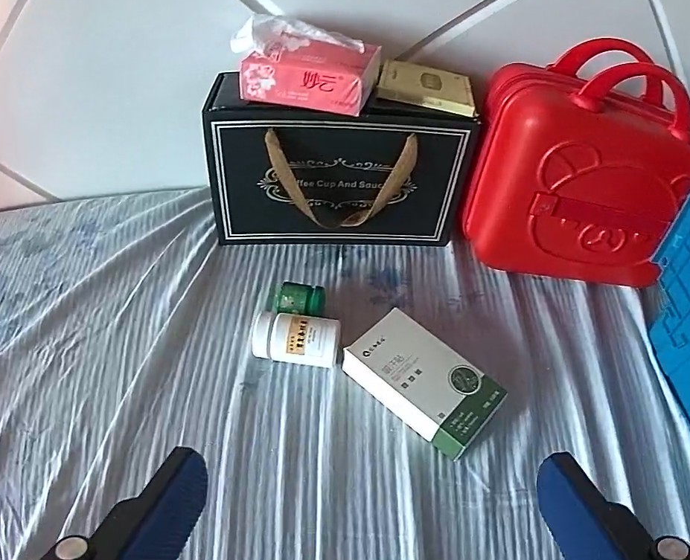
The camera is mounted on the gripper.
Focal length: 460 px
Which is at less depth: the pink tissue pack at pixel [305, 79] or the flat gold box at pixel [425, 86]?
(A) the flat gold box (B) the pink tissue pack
(B) the pink tissue pack
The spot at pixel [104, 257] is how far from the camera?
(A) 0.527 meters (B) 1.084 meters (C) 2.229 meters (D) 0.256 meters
(A) 0.527 meters
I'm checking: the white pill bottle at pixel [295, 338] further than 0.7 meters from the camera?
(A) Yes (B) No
(B) No
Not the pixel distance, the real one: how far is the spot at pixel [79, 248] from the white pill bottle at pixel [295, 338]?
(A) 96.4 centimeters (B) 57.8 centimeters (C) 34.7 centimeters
(C) 34.7 centimeters
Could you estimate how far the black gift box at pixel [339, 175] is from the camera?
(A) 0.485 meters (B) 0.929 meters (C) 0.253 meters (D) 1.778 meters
(A) 0.485 meters
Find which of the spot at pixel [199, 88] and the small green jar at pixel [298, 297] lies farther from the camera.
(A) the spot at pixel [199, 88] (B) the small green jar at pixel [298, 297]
(A) the spot at pixel [199, 88]
